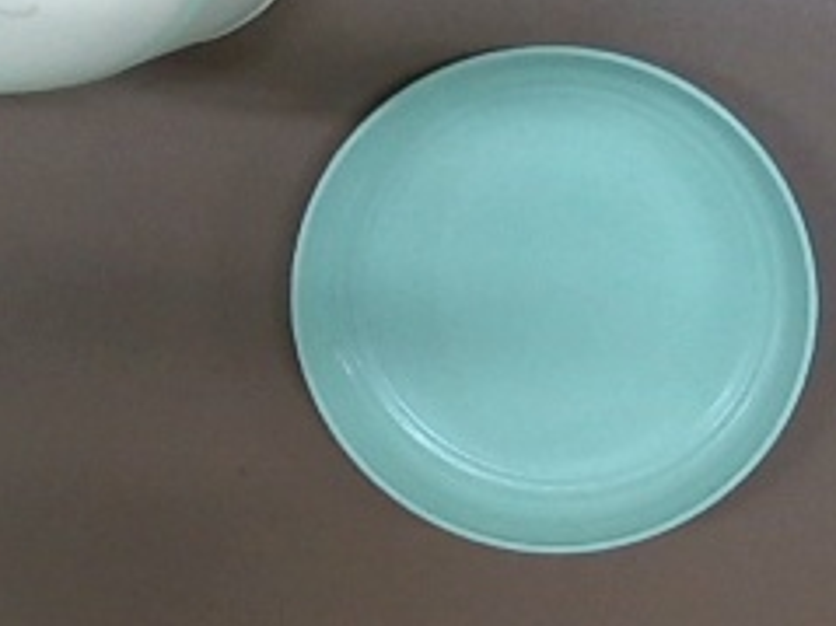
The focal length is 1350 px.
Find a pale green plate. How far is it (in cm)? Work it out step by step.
Location: (554, 264)
Opposite edges: (372, 117), (736, 480)
Apparent span = sqrt((736 - 372)^2 + (480 - 117)^2) = 514 px
True span: about 19.7 cm
Depth = focal length * true span / apparent span = 1350 * 19.7 / 514 = 51.7 cm
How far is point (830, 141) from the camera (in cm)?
51.3
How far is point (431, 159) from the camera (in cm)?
50.5
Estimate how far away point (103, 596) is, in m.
0.563
